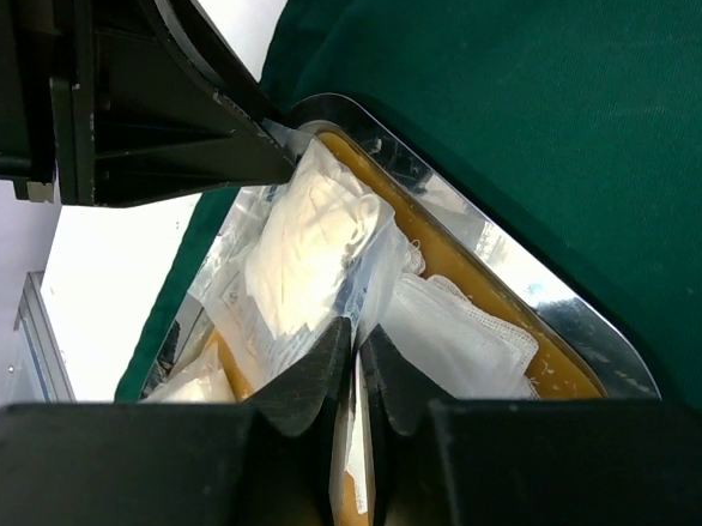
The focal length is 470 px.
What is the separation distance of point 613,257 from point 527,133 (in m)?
0.045

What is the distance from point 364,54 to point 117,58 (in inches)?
3.53

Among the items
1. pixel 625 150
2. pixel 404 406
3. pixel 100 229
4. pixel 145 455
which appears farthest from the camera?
pixel 100 229

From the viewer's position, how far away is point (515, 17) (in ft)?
0.476

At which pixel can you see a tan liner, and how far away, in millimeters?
(454,264), 155 millimeters

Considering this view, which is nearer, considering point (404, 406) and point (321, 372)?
point (404, 406)

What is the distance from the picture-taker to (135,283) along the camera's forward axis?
0.337 m

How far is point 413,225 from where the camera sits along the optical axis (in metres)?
0.166

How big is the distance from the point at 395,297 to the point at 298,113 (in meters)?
0.094

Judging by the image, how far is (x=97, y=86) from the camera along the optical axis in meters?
0.136

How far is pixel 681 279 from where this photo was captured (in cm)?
11.7

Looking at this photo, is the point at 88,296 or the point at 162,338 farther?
the point at 88,296

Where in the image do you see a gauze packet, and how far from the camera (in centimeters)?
(304, 246), 17.4 centimeters

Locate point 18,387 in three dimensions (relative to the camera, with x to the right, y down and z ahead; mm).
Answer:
(-381, 143, 539)

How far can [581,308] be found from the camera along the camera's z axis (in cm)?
12.2

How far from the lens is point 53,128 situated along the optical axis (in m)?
0.146

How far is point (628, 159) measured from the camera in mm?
126

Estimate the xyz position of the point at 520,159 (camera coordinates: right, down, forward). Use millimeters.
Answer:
(53, -32, 146)

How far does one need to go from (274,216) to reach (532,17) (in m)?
0.116
